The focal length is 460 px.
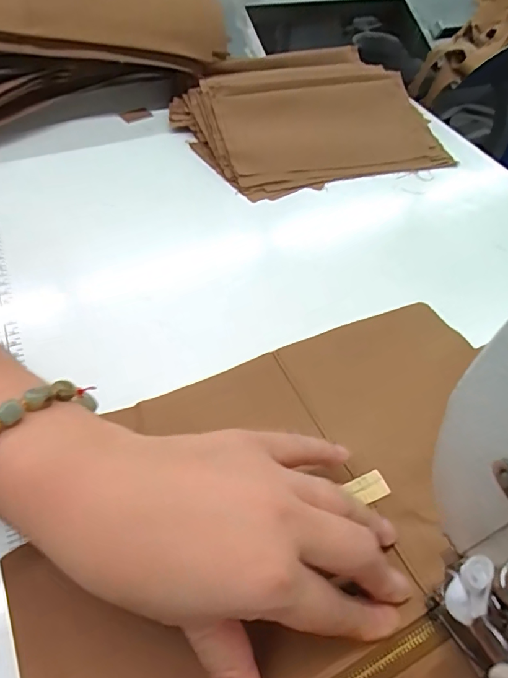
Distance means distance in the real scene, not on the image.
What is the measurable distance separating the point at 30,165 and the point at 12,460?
1.130 feet

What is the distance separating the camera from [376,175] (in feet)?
1.484

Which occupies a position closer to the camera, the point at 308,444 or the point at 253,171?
the point at 308,444

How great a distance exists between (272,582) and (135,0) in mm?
556

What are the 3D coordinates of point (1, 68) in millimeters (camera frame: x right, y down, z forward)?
(-236, -253, 427)

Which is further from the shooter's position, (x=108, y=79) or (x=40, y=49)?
(x=108, y=79)

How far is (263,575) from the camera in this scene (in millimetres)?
164

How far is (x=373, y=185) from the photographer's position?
45.5 centimetres

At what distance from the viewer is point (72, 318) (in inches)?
19.78

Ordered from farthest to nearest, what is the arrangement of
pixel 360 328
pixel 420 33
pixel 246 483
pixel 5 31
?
pixel 420 33, pixel 5 31, pixel 360 328, pixel 246 483

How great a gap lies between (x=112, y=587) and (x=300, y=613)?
72 millimetres

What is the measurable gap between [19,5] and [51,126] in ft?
0.336

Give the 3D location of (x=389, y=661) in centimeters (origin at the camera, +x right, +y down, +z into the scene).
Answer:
(6.1, 14.5, 20.6)

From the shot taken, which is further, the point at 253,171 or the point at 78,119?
the point at 78,119

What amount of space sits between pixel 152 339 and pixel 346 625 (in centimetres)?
39.1

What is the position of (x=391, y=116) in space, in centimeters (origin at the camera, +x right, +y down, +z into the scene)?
(14.2, -22.8, 46.9)

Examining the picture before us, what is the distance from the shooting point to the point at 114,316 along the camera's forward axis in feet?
1.674

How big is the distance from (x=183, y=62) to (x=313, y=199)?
0.696 ft

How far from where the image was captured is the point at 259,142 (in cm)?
44.0

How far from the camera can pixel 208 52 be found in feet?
1.622

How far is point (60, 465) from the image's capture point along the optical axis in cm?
18.2

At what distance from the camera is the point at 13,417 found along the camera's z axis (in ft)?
0.623

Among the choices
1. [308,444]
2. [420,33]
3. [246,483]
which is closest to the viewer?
[246,483]
